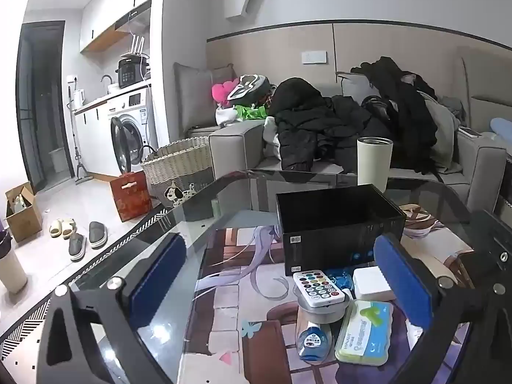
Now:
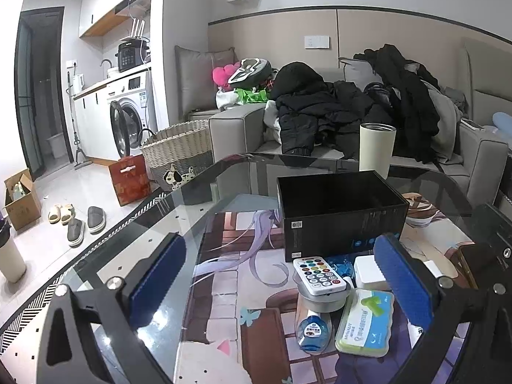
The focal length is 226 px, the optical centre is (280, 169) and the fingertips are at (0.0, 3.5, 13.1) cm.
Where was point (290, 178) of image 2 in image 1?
[289, 194]
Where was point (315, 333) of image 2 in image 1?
[315, 344]
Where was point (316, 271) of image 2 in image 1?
[316, 284]
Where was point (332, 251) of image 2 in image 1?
[331, 264]
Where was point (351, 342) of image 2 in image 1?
[351, 351]
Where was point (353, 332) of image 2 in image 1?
[352, 342]
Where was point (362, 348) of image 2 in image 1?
[361, 357]
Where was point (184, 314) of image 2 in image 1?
[187, 327]
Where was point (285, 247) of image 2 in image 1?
[285, 262]
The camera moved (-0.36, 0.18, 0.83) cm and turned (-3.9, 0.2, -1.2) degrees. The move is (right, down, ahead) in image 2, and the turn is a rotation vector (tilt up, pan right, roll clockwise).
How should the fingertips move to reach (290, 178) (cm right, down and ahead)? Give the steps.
Same point in image 1: (289, 194)
Lens distortion: small
Corrected for the turn = (289, 194) rotated by (3.9, -0.2, 1.2) degrees = (288, 179)
Parallax in x = 288 - 290 = -2 px, too small to triangulate
Estimated depth ~ 36.3 cm
Right of the camera ~ 1.6 cm
Down from the camera ~ 1.6 cm
From the fingertips = (right, down, depth) - fingertips = (1.6, 1.6, 36.3) - (0.0, 3.5, 13.1) = (1.6, -1.9, 23.2) cm
Between the fingers? no
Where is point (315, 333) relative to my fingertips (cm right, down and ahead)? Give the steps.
Same point in image 1: (315, 344)
Lens distortion: too large to triangulate
Estimated depth ~ 17.0 cm
Right of the camera ~ 3.3 cm
Down from the camera ~ 15.6 cm
From the fingertips = (right, down, depth) - fingertips = (3.3, 15.6, 17.0) - (0.0, 3.5, 13.1) = (3.3, 12.1, 3.9) cm
Between the fingers? no
